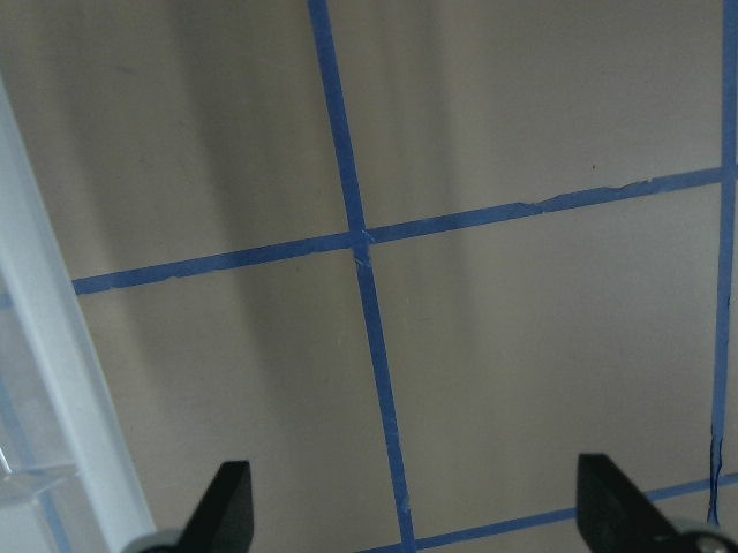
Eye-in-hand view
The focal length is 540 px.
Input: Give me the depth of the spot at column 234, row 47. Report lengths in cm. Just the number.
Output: 29.1
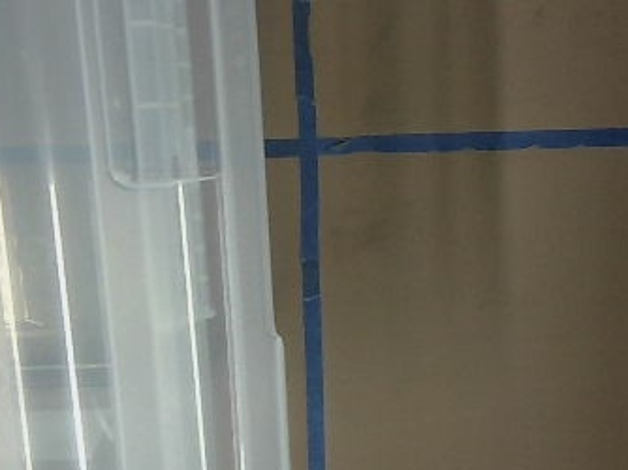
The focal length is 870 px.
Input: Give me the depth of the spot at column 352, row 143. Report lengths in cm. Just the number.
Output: 47.6
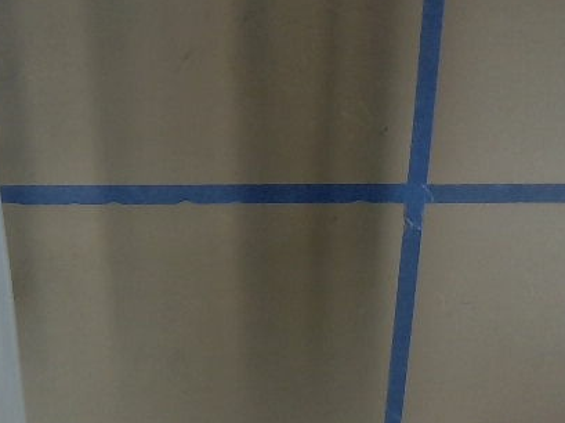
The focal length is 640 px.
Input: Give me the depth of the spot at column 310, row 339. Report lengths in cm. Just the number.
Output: 34.7
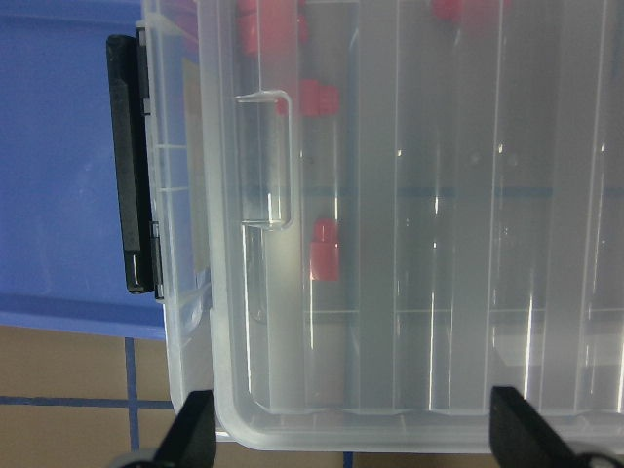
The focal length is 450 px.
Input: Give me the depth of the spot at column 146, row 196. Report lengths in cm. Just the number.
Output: 31.5
